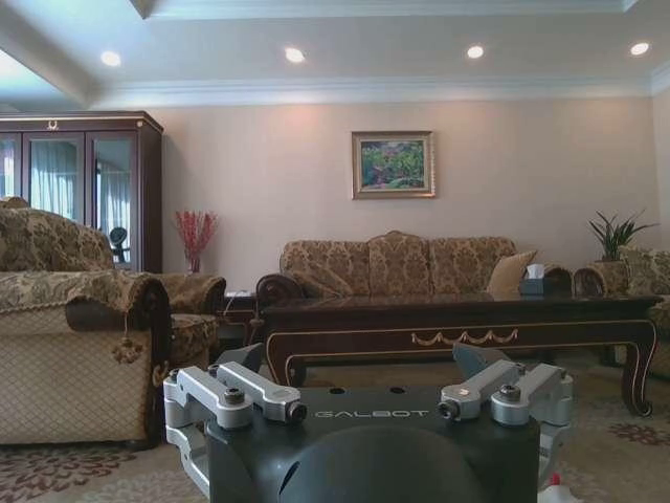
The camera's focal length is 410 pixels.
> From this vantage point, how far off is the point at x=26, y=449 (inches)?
about 61.1 in
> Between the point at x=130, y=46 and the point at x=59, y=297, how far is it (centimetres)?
about 269.3 cm
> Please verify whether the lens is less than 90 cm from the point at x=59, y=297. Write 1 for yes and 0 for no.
0
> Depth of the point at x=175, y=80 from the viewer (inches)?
about 149.4 in
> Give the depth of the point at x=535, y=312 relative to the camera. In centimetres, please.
about 171.6 cm
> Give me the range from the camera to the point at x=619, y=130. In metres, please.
about 3.934 m
